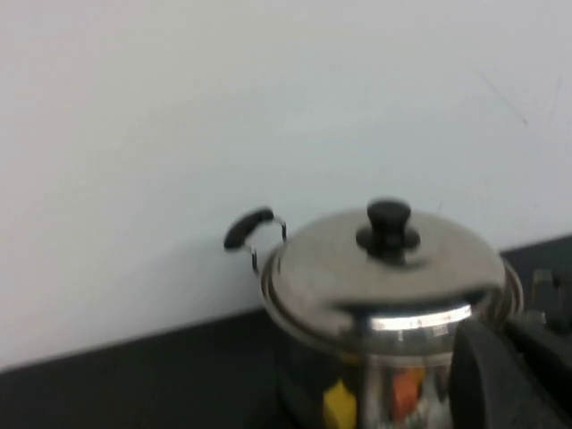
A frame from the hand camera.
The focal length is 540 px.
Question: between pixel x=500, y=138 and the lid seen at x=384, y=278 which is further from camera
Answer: Pixel x=500, y=138 is more distant.

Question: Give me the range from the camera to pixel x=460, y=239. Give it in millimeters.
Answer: I'd say 525 mm.

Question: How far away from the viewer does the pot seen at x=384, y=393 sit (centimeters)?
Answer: The pot seen at x=384, y=393 sits about 44.5 cm away.

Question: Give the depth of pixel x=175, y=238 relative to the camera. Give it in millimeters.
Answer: 606 mm or so.

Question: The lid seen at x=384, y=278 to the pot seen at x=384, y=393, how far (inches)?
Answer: They're about 3.7 in apart.

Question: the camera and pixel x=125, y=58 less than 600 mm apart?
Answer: yes

